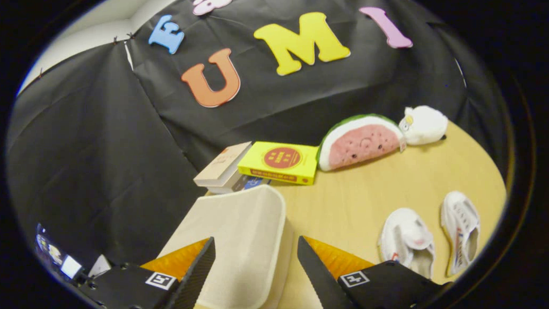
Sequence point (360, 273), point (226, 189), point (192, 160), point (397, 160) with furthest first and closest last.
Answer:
point (192, 160) > point (226, 189) > point (397, 160) > point (360, 273)

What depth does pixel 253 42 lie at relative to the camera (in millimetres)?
610

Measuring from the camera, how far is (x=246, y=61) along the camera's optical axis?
2.192 feet

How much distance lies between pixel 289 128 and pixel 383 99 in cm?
48.5

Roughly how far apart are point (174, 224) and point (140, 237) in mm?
259

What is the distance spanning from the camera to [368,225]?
0.301 m

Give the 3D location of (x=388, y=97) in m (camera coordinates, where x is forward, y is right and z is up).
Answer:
(0.607, 0.526, 0.301)

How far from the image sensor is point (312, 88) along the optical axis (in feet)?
2.238

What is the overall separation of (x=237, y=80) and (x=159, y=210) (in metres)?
0.923

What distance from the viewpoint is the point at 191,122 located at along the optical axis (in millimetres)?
870

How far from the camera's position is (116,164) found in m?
0.620

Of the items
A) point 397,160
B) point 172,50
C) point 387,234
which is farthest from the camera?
point 172,50

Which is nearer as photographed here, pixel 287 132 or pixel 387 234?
pixel 387 234

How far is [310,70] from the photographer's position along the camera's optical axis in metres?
0.642

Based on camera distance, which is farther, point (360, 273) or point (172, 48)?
point (172, 48)

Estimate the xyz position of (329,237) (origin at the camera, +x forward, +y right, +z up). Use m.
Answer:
(0.322, 0.127, -0.207)

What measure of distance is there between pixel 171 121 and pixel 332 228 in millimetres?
1024

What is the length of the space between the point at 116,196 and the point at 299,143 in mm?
1035

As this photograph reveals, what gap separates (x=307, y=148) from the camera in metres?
0.607

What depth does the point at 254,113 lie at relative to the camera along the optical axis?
0.794 metres

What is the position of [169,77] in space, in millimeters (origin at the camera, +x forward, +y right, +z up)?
(751, -590, 523)

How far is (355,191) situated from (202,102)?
832 millimetres

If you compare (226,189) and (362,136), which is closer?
(362,136)
